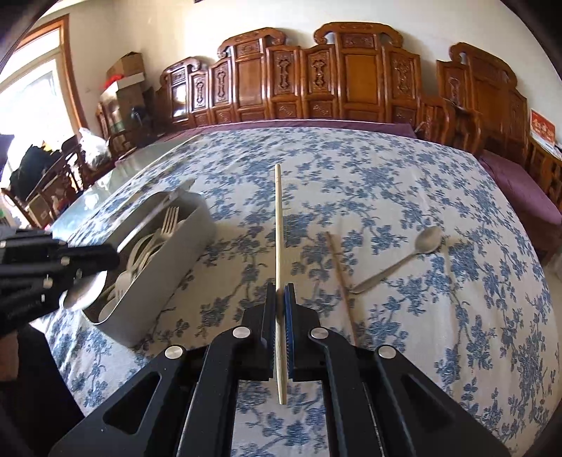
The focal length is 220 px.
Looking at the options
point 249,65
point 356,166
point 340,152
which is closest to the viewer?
point 356,166

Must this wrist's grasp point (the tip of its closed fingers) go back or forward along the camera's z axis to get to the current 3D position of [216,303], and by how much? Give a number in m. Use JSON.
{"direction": "forward", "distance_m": 0.077}

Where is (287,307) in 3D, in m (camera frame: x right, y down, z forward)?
(0.004, 0.033, 0.099)

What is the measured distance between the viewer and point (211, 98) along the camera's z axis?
1.317 m

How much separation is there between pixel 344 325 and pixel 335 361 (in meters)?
0.121

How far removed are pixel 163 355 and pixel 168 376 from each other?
0.035 feet

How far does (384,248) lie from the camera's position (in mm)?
228

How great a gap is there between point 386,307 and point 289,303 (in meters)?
0.126

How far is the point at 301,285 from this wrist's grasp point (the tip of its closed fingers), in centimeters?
8.5

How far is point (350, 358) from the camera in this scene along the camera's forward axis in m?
0.064

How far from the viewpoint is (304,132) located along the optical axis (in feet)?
1.866

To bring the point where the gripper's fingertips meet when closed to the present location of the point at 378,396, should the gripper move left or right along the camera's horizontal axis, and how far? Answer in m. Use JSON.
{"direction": "right", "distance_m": 0.032}

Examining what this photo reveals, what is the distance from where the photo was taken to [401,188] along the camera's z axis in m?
0.314

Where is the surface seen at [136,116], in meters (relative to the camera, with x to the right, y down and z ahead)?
(-1.234, -1.034, 1.342)

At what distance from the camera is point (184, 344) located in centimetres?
17.4

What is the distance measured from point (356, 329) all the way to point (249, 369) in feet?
0.432

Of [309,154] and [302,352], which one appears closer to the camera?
[302,352]

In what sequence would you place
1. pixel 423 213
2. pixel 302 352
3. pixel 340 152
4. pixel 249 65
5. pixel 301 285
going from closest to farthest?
pixel 302 352 → pixel 301 285 → pixel 423 213 → pixel 340 152 → pixel 249 65

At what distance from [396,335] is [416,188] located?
0.261 meters

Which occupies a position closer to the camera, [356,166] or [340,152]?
[356,166]

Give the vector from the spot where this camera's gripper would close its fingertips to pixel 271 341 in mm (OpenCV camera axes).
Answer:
(-4, 4, -52)

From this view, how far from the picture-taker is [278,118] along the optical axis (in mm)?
1228

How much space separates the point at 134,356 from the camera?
0.532 feet

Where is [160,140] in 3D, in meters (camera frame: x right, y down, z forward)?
(-0.948, -0.767, 1.410)

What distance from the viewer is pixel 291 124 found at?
1.067 metres

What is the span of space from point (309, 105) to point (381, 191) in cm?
106.6
